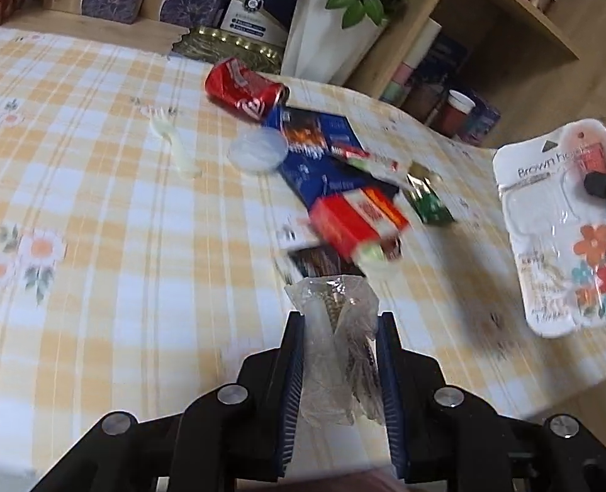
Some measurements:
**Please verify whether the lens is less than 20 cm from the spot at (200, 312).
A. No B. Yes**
A. No

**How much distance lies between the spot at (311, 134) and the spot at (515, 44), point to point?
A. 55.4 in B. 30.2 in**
B. 30.2 in

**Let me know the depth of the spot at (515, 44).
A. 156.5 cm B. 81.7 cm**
B. 81.7 cm

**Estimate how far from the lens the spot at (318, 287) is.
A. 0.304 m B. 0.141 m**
B. 0.141 m

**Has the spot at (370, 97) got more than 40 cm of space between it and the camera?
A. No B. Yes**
B. Yes

